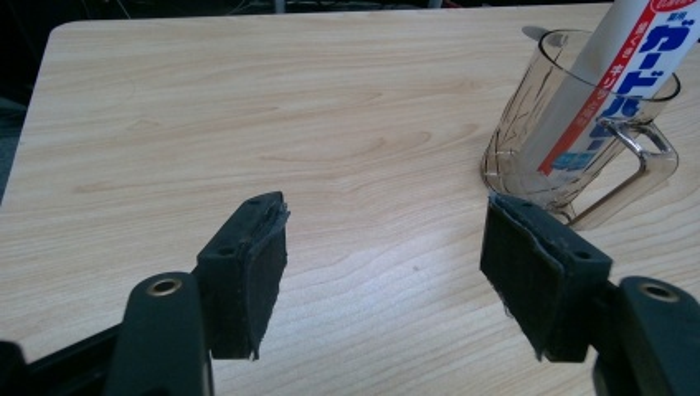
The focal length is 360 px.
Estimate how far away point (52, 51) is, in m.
0.315
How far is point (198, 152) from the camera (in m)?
0.258
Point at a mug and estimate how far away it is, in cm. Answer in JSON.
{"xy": [535, 172], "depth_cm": 23.4}
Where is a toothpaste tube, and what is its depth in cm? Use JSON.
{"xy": [643, 40], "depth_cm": 16.9}
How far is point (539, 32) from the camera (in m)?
0.473
